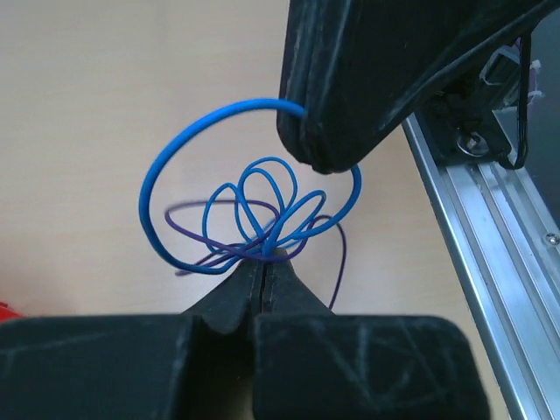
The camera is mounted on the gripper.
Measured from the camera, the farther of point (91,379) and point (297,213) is point (297,213).
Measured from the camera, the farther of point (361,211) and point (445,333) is point (361,211).
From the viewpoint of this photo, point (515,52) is 295 millimetres away.
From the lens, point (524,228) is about 278 millimetres away.
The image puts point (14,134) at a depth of 309 millimetres.
